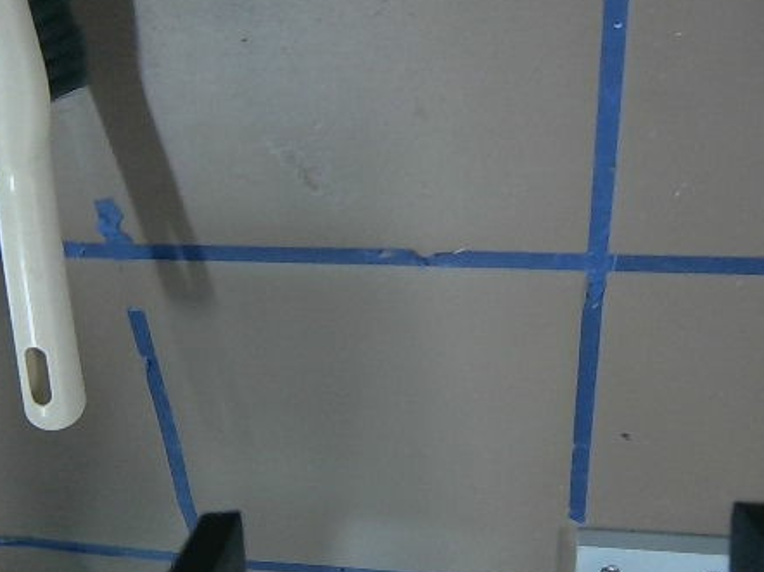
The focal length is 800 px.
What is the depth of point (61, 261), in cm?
32.5
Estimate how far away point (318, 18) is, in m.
0.330
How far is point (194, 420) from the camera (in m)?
0.450
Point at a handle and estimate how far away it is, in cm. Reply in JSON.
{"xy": [50, 382], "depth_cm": 32.7}
